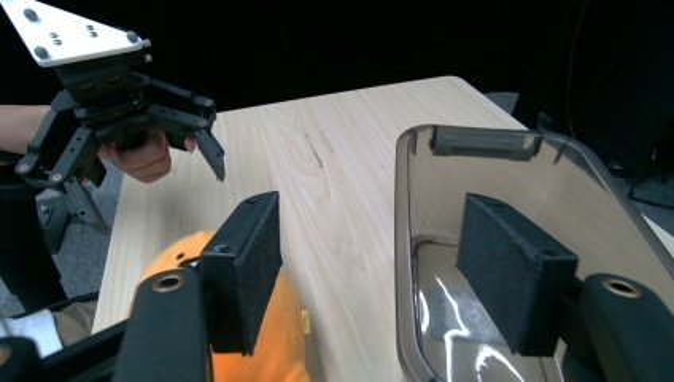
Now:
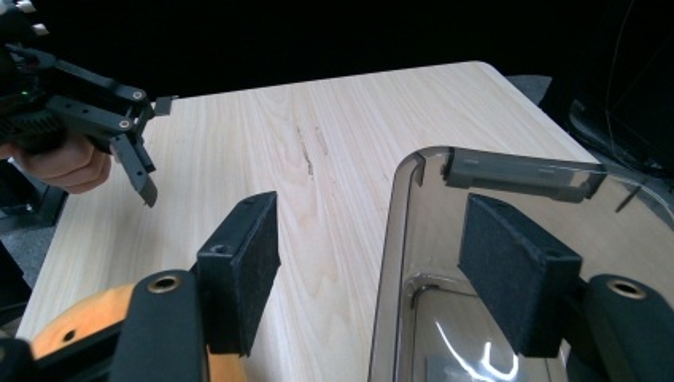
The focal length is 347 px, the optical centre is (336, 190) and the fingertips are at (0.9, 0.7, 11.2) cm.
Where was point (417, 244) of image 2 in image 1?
[415, 204]
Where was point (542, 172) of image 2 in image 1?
[501, 142]
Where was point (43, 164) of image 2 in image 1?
[132, 157]
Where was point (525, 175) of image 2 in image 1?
[489, 144]
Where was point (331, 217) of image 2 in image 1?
[342, 198]
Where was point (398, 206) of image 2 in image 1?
[401, 170]
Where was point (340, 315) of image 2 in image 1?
[358, 266]
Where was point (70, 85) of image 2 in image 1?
[160, 97]
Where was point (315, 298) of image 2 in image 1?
[337, 255]
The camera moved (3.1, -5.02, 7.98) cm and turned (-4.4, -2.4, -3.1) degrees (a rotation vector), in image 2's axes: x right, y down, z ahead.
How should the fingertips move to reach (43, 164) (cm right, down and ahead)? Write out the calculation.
Same point in image 1: (132, 157)
Lens distortion: small
With the camera's turn undone = (132, 157) rotated by (4.4, 2.4, 3.1) degrees = (152, 120)
Shift in x = 152 - 43 = 109 px
Pixels from centre = 152 - 336 = -184 px
Depth = (focal length · move right - pixels from centre · move ahead) / shift = (347 · 3.1 - (-184) · 7.98) / 109 = (1075.7 - (-1468.32)) / 109 = 2544.02 / 109 = 23.3 cm
Right of the camera ≈ -19.9 cm
Down from the camera ≈ -1.8 cm
Offset = (right, down, depth) - fingertips = (-19.9, -1.8, 23.3) - (0.9, 0.7, 11.2) = (-20.8, -2.5, 12.1) cm
Between the fingers? no
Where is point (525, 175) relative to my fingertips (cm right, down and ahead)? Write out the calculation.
Same point in image 1: (489, 144)
Lens distortion: small
With the camera's turn undone = (489, 144) rotated by (4.4, 2.4, 3.1) degrees = (512, 124)
Shift in y = 124 - 175 = -51 px
Pixels from centre = 124 - 190 = -66 px
Depth = (focal length · move down - pixels from centre · move ahead) / shift = (347 · (-5.02) - (-66) · 7.98) / (-51) = (-1741.94 - (-526.68)) / (-51) = -1215.26 / (-51) = 23.8 cm
Right of the camera = (x - centre x) · depth / focal length = (525 - 336) · 23.8 / 347 = 13.0 cm
Down from the camera = (y - centre y) · depth / focal length = (175 - 190) · 23.8 / 347 = -1.0 cm
Offset = (right, down, depth) - fingertips = (13.0, -1.0, 23.8) - (0.9, 0.7, 11.2) = (12.1, -1.7, 12.6) cm
Between the fingers? no
